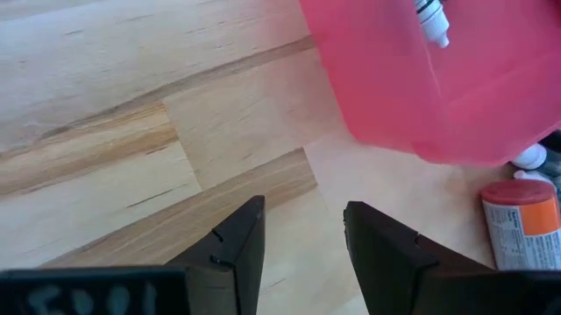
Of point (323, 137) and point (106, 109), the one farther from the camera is point (323, 137).
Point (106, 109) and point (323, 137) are 3.9 inches apart.
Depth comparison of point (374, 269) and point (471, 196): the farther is point (471, 196).
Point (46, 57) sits 4.3 inches from the camera.
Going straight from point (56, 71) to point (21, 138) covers 1.1 inches.
